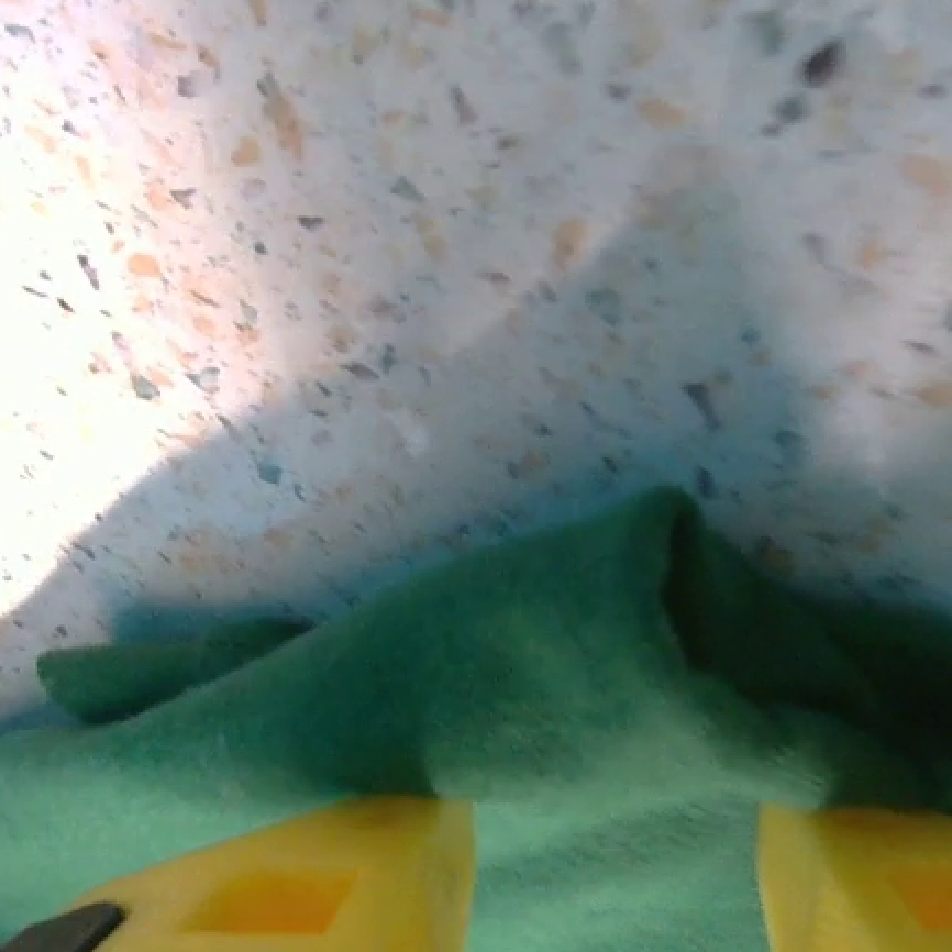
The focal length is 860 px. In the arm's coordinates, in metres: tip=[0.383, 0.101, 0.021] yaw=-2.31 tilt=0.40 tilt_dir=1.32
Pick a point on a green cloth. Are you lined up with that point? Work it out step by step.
Green cloth: at (601, 704)
Spot straight below the gripper: (616, 812)
Gap right in the image ≈ -0.001 m
Gap up in the image ≈ 0.018 m
Image right, in the arm's axes = (cos(yaw), sin(yaw)) = (cos(-2.31), sin(-2.31)) = (-0.674, -0.739)
Image up, in the arm's axes = (-sin(yaw), cos(yaw)) = (0.739, -0.674)
Move = gap right × image right + gap up × image up = -0.001 × (-0.674, -0.739) + 0.018 × (0.739, -0.674) = (0.014, -0.011) m
Goal = tip + move = (0.383, 0.101) + (0.014, -0.011) = (0.397, 0.090) m
Length of the move = √(0.014² + (-0.011)²) = 0.018 m
Lined up (within 0.02 m)? 0.018 < 0.02, so yes
